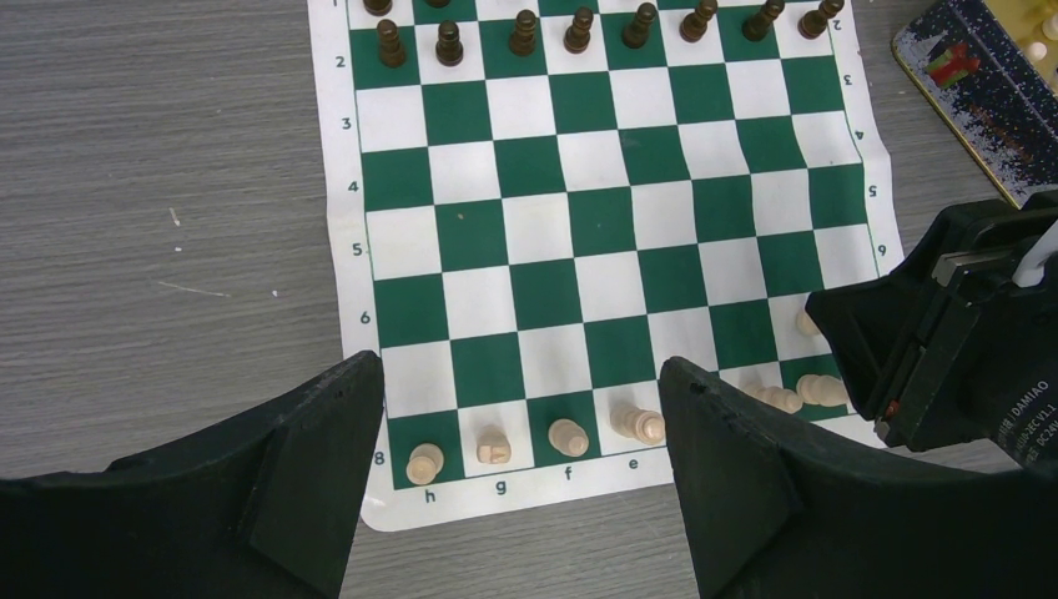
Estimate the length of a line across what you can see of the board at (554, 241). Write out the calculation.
Physical size ≈ 33.2 cm
Edges: (334, 267), (891, 202)
Apparent size = √((891 - 334)² + (267 - 202)²) = 561 px
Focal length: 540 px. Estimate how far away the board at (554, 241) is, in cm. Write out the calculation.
Distance = focal length · physical size / apparent size = 540 · 33.2 / 561 = 32.0 cm
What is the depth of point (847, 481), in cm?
6.2
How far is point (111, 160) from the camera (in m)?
0.285
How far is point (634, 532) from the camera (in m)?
0.291
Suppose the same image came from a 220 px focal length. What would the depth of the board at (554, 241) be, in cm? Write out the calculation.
Distance = focal length · physical size / apparent size = 220 · 33.2 / 561 = 13.0 cm
